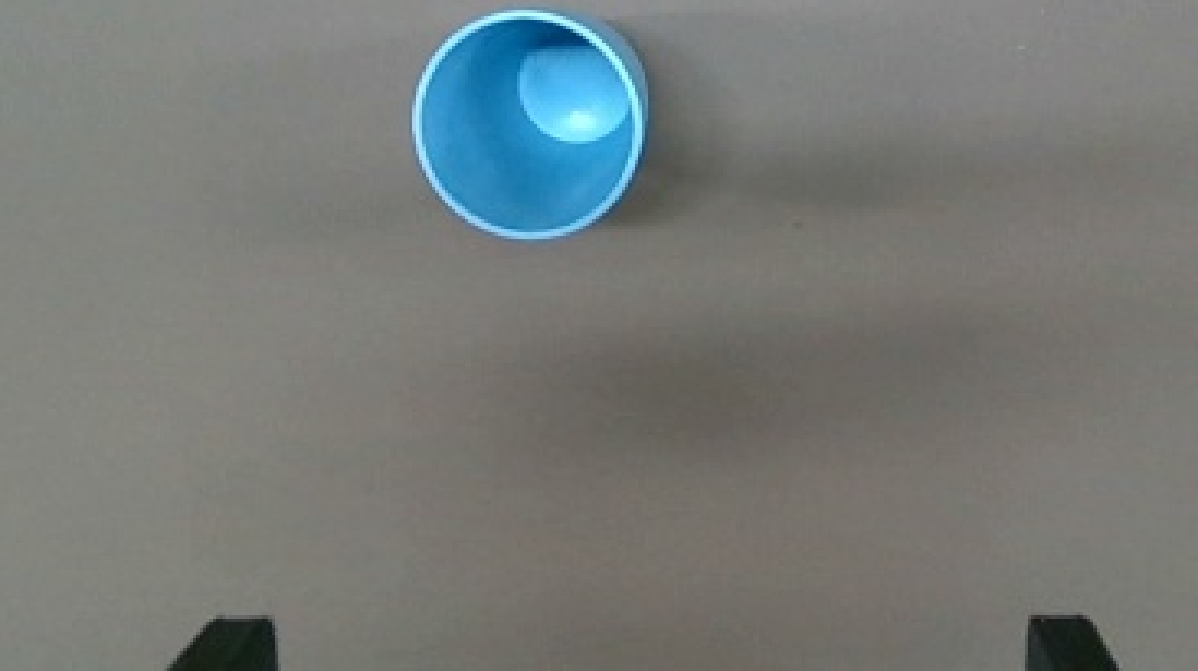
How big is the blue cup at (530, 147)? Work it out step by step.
True span ≈ 9.1 cm
Edge pixels: (530, 11), (530, 237)
Span in pixels = 237 - 11 = 226 px
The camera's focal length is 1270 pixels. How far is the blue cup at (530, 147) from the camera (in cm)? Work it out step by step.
Depth = focal length * true span / span in pixels = 1270 * 9.1 / 226 = 51.1 cm
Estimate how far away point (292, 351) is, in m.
0.561
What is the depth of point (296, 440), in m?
0.570
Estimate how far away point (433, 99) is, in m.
0.472
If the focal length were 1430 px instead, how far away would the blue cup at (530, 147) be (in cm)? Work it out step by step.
Depth = focal length * true span / span in pixels = 1430 * 9.1 / 226 = 57.6 cm
